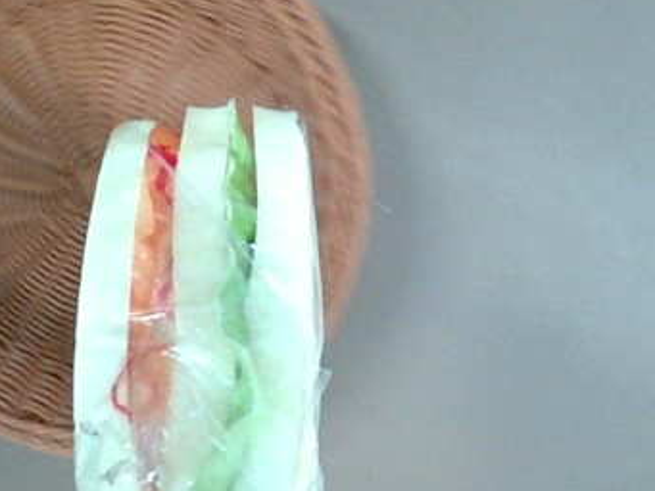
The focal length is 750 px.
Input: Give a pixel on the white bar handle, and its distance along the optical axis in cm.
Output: I can't find the white bar handle in this picture.
Input: How far back from the lens is the wrapped sandwich at column 196, row 415?
Output: From where the picture was taken, the wrapped sandwich at column 196, row 415 is about 12.0 centimetres away.
Input: Estimate depth: the surface at column 509, row 154.
Output: From the lens, the surface at column 509, row 154 is about 41.4 centimetres away.
